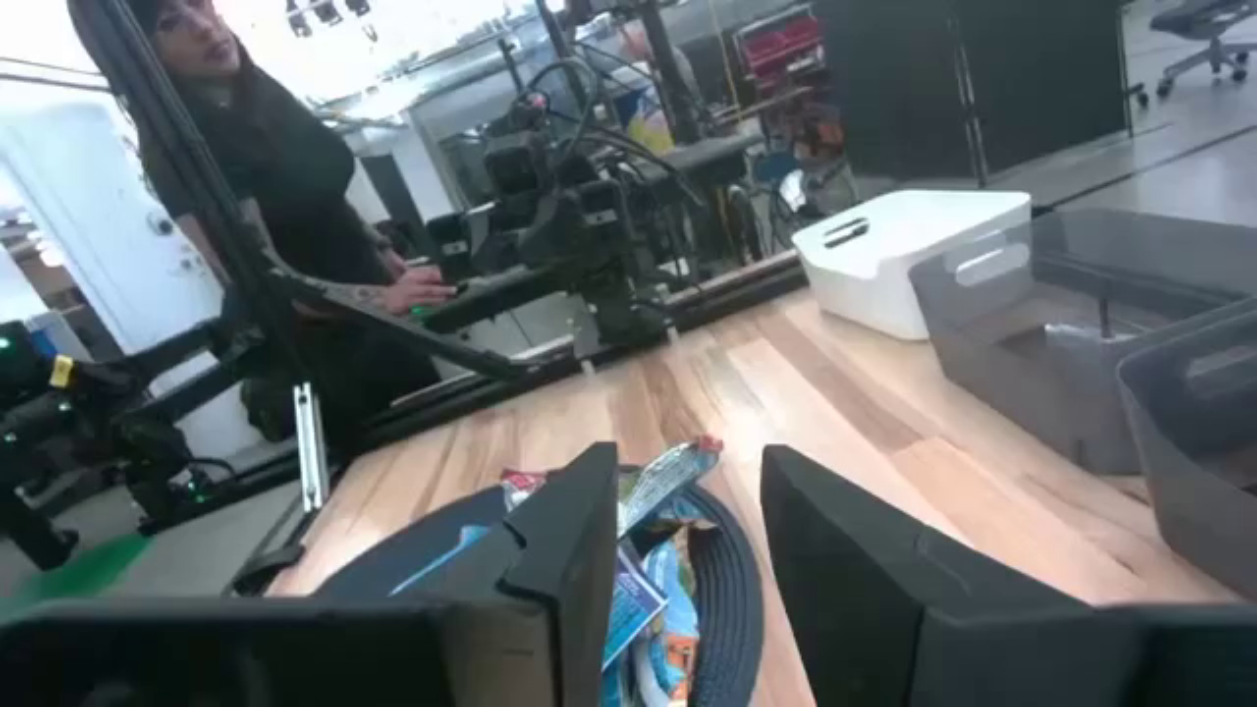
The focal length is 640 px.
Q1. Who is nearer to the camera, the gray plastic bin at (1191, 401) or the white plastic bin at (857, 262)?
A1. The gray plastic bin.

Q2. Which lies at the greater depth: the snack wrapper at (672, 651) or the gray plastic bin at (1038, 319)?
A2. The gray plastic bin.

